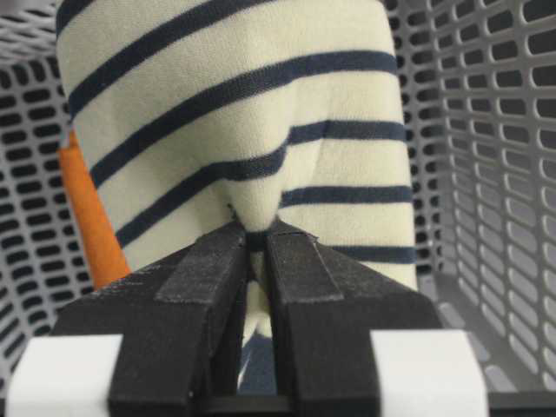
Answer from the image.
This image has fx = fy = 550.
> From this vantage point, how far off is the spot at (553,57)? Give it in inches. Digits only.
10.4
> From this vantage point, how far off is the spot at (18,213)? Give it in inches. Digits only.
16.7
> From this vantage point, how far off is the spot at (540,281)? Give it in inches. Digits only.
11.7
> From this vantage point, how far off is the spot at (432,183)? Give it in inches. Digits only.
18.0
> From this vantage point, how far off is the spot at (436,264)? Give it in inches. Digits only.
17.7
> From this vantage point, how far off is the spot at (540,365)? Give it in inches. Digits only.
12.2
